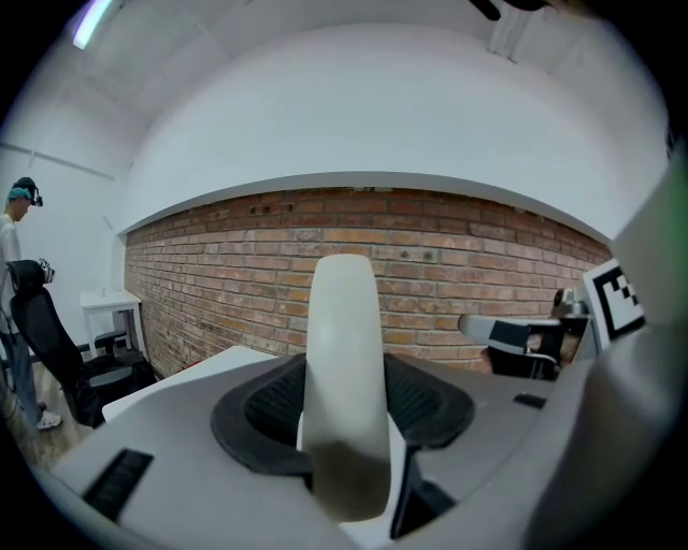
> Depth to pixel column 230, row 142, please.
52.0 cm
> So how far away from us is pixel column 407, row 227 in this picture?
54.7 cm
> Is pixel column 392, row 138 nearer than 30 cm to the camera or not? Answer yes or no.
No
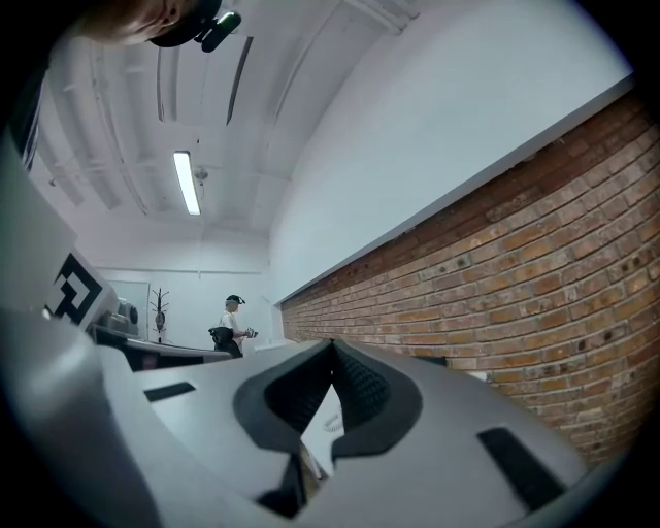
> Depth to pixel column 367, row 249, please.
86.7 cm
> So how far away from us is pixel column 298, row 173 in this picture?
193.0 cm
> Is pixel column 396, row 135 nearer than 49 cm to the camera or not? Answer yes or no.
No
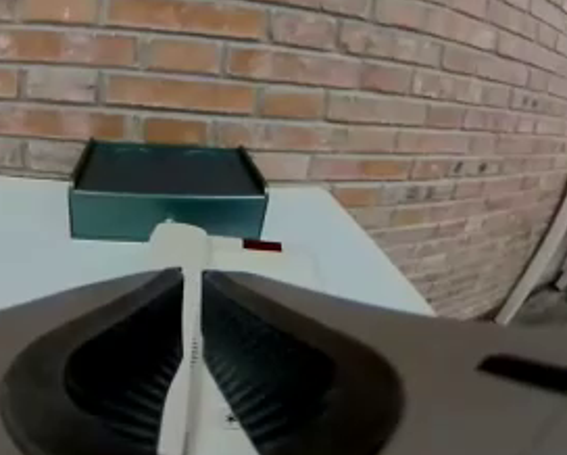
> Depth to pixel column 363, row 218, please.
71.2 cm
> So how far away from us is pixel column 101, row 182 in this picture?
34.0 cm
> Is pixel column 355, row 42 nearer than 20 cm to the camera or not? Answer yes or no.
No
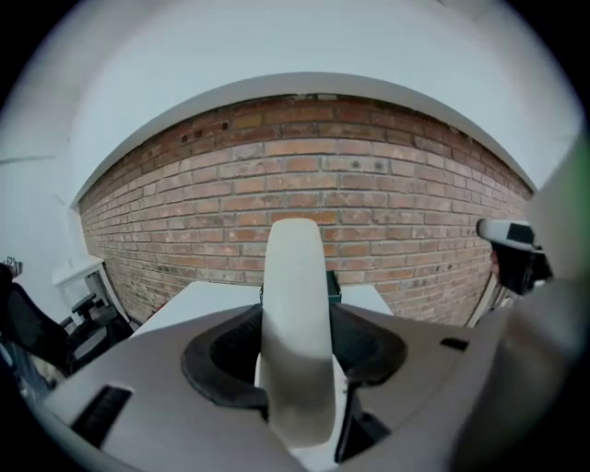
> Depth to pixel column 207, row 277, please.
56.4 cm
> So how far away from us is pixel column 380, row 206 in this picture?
44.4 cm
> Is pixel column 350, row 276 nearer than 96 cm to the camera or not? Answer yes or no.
Yes
